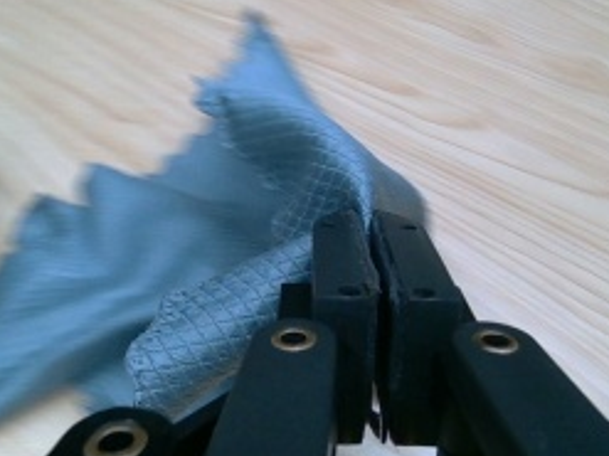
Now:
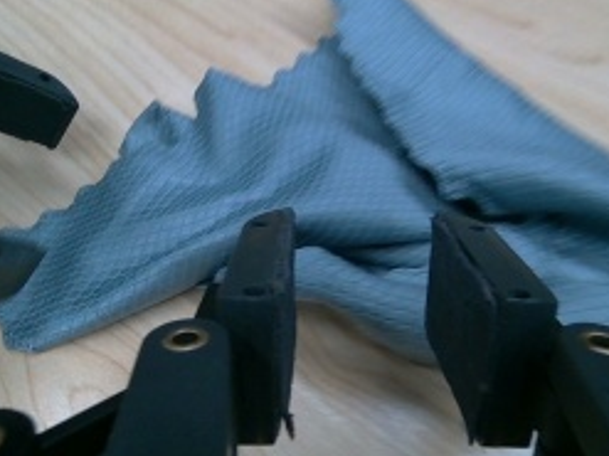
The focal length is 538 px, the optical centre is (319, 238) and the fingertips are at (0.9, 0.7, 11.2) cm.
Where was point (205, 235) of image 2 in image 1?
[82, 333]
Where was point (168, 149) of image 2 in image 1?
[54, 242]
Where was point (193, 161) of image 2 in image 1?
[78, 255]
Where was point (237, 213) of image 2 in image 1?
[114, 313]
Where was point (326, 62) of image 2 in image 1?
[216, 144]
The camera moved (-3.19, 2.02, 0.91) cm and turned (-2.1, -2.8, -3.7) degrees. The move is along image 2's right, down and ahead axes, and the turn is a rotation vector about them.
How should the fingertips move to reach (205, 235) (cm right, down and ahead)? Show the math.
In image 1: (82, 333)
Lens distortion: small
With the camera's turn undone = (82, 333) rotated by (2.1, 2.8, 3.7) degrees = (109, 297)
Parallax in x = 109 − 205 = -96 px
Pixels from centre = 109 − 319 = -210 px
Depth = (focal length × move right − pixels from centre × move ahead) / parallax = (538 × (-3.19) − (-210) × 0.91) / (-96) = (-1716.22 − (-191.1)) / (-96) = -1525.12 / (-96) = 15.9 cm
Right of the camera = (x − centre x) × depth / focal length = (205 − 319) × 15.9 / 538 = -3.4 cm
Down from the camera = (y − centre y) × depth / focal length = (235 − 238) × 15.9 / 538 = -0.1 cm
From the fingertips = (right, down, depth) − fingertips = (-3.4, -0.1, 15.9) − (0.9, 0.7, 11.2) = (-4.3, -0.8, 4.7) cm
Between the fingers? no
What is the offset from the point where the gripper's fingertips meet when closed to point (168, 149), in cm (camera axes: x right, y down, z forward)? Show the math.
In image 1: (54, 242)
Lens distortion: small
With the camera's turn undone = (54, 242) rotated by (2.1, 2.8, 3.7) degrees = (87, 207)
Parallax in x = 87 − 168 = -81 px
Pixels from centre = 87 − 319 = -232 px
Depth = (focal length × move right − pixels from centre × move ahead) / parallax = (538 × (-3.19) − (-232) × 0.91) / (-81) = (-1716.22 − (-211.12)) / (-81) = -1505.1 / (-81) = 18.6 cm
Right of the camera = (x − centre x) × depth / focal length = (168 − 319) × 18.6 / 538 = -5.2 cm
Down from the camera = (y − centre y) × depth / focal length = (149 − 238) × 18.6 / 538 = -3.1 cm
From the fingertips = (right, down, depth) − fingertips = (-5.2, -3.1, 18.6) − (0.9, 0.7, 11.2) = (-6.1, -3.8, 7.4) cm
Between the fingers? no
